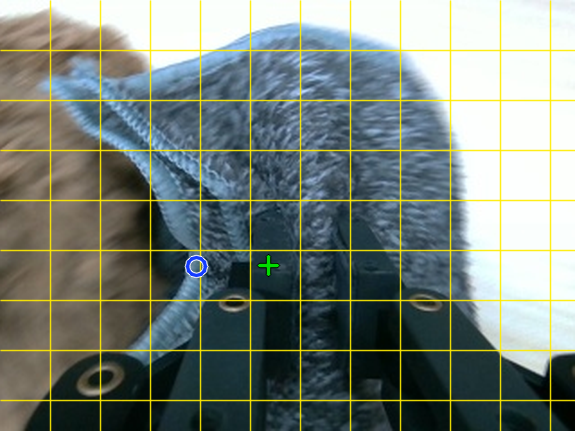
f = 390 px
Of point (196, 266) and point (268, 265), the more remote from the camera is point (196, 266).
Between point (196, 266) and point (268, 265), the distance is 4.6 cm.
